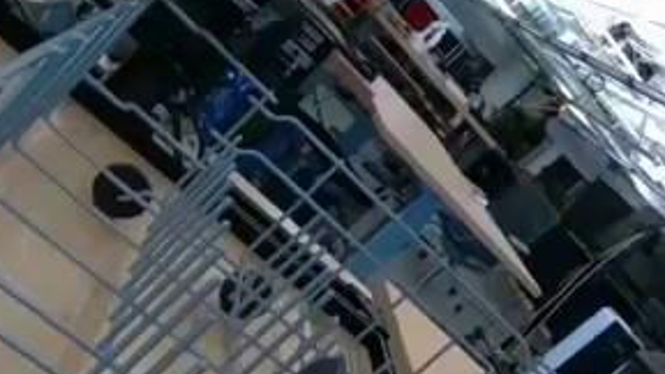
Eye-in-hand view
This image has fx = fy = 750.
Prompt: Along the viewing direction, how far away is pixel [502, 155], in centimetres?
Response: Pixel [502, 155] sits about 526.6 cm away.

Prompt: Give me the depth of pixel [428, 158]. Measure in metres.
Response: I'd estimate 2.359 m.

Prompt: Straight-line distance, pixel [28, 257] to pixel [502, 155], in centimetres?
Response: Estimated: 501.0 cm.

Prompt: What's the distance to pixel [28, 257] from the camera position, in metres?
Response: Pixel [28, 257] sits about 0.458 m away.

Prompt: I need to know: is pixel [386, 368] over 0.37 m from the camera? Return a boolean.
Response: True

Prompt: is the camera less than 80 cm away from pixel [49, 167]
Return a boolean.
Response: True

